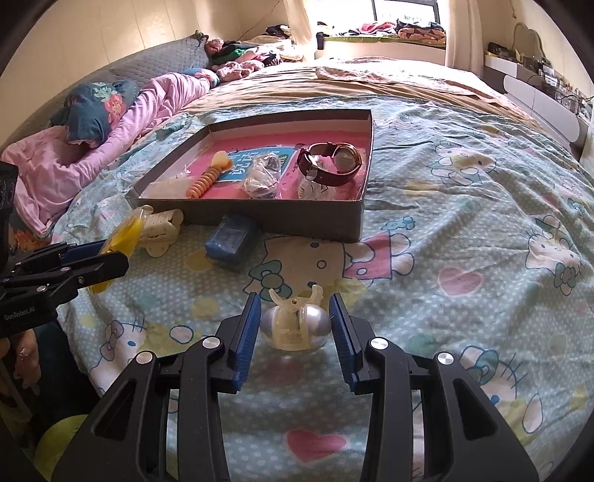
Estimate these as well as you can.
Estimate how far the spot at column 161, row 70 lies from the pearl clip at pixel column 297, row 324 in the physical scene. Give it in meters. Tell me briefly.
2.060 m
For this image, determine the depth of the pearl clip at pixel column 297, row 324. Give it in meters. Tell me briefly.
Around 0.107 m.
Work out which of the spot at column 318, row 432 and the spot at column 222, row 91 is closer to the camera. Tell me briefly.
The spot at column 318, row 432 sits closer.
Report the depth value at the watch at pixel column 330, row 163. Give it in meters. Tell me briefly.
About 0.247 m from the camera.
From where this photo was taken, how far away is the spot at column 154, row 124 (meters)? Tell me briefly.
Approximately 0.777 m.
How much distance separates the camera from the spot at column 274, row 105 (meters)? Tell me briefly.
0.507 m or so.
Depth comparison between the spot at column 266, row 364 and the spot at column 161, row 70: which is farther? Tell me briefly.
The spot at column 161, row 70 is the farther one.
